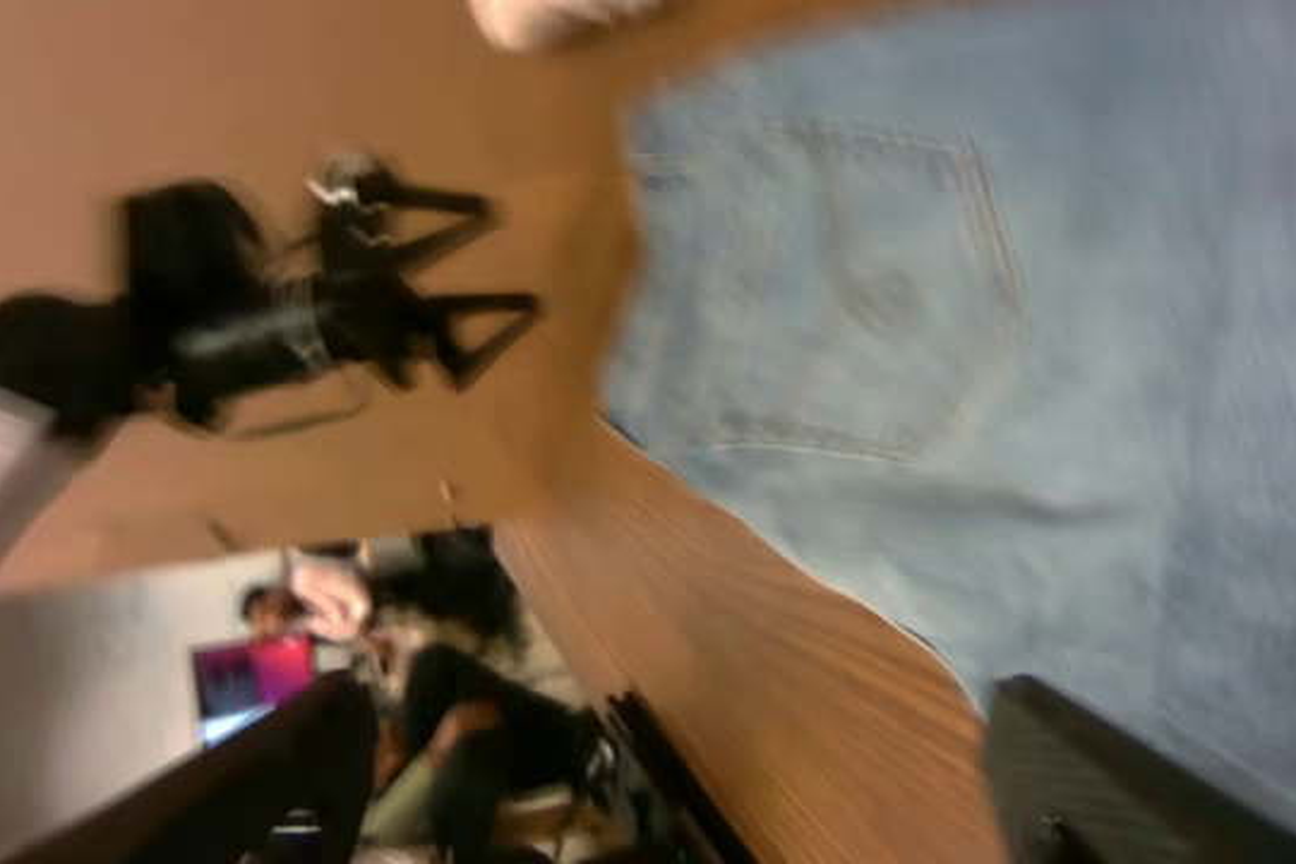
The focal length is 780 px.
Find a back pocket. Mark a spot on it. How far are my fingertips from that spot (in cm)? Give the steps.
Where the fingertips would meet: pixel (678, 714), depth: about 9.5 cm
Back pocket: pixel (874, 301), depth: about 29.6 cm
Forward = object depth - fingertip depth = 29.6 - 9.5 = 20.1 cm
Right of the fingertips: about 7.4 cm
Down from the fingertips: about -8.3 cm
Straight-line distance = sqrt(forward^2 + right^2 + down^2) = sqrt(20.1^2 + 7.4^2 + (-8.3)^2) = 23.0 cm
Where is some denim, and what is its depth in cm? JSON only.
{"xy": [1035, 344], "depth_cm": 25.0}
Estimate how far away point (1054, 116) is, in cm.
24.1
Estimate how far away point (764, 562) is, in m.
0.400
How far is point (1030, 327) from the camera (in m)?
0.252
